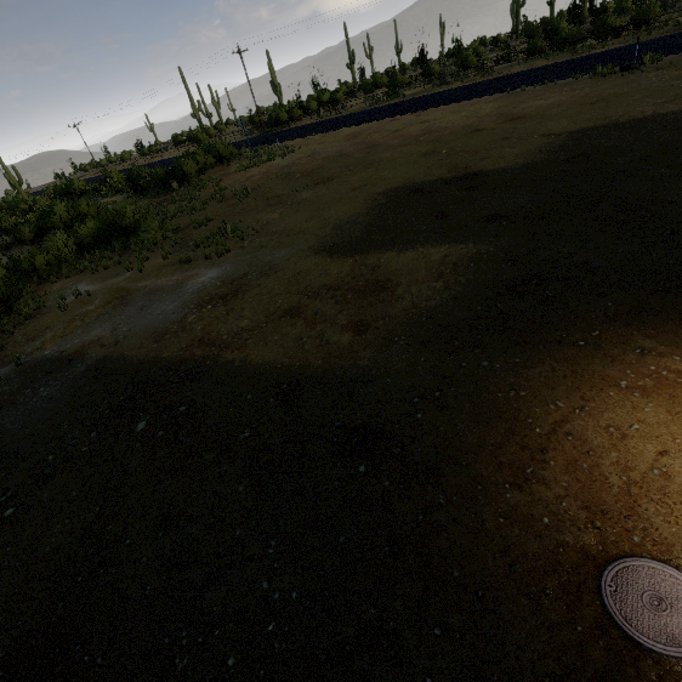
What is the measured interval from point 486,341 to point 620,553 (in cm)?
321

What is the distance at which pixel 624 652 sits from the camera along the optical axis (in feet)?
8.67

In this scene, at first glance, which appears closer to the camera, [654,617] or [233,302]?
[654,617]

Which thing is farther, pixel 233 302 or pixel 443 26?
pixel 443 26

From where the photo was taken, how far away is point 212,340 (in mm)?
8199

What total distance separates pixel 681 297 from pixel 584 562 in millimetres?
4296

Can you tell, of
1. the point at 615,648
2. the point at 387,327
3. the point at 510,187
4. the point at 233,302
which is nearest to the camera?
the point at 615,648

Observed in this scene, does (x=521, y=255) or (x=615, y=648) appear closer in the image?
(x=615, y=648)

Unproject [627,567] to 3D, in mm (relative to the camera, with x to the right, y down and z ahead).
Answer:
(2216, 1752, 3039)

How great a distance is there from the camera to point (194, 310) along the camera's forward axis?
9678 mm

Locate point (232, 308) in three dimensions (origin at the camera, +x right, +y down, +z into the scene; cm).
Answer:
(-260, -76, 921)

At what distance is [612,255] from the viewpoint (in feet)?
22.4

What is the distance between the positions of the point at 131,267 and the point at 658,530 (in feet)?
52.3

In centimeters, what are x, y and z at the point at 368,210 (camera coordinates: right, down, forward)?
(85, -416, 1252)

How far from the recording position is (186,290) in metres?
11.1

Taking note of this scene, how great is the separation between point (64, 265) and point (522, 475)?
20826 mm

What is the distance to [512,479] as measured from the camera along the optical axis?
12.8 ft

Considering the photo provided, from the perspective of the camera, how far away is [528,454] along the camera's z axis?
4.09 meters

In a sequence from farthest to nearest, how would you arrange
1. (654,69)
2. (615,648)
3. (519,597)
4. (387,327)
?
1. (654,69)
2. (387,327)
3. (519,597)
4. (615,648)

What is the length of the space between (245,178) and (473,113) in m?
13.1

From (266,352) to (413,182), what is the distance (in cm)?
955

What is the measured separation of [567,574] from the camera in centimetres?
310

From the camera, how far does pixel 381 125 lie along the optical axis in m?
25.3
